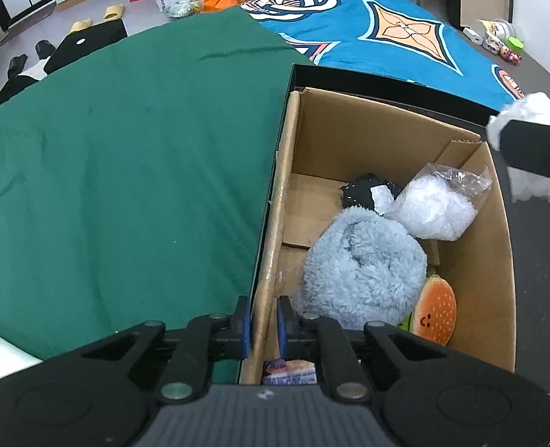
<question>Tell me the distance from the viewpoint to the point at <44, 54>. Answer in inches. No need to be exact. Number only.</question>
<answer>43</answer>
<question>Could you check which is nearer to the camera, the point at <90, 248> or the point at <404, 126>?</question>
<answer>point at <404, 126></answer>
<question>How far apart, point to point, are the point at <44, 54> and the point at <329, 364>? Answer in inches. No need to be exact. Number only.</question>
<answer>76</answer>
